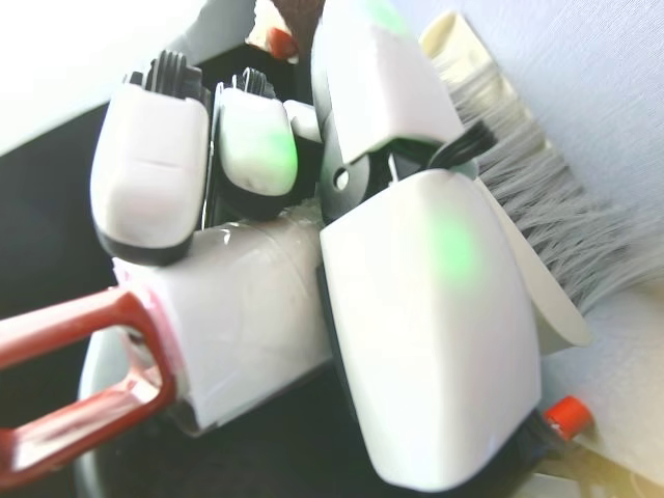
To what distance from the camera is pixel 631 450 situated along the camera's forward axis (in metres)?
0.254

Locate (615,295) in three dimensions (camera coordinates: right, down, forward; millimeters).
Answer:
(166, 16, 186)

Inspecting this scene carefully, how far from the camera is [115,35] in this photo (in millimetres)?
260

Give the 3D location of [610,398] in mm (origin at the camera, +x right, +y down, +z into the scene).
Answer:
(217, 103, 246)

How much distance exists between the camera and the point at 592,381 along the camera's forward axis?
0.253m

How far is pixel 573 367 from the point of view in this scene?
0.885 feet

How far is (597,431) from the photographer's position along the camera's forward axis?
28.6cm

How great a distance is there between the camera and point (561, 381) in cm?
29.8

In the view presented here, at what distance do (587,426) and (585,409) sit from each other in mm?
26

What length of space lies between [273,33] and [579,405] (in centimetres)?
42.3

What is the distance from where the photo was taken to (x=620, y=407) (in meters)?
0.239

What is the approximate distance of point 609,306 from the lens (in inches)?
7.76

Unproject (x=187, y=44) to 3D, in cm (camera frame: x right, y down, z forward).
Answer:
(-13.9, -21.1, 30.2)

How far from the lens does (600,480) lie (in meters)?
0.305

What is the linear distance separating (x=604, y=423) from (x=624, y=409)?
45 mm
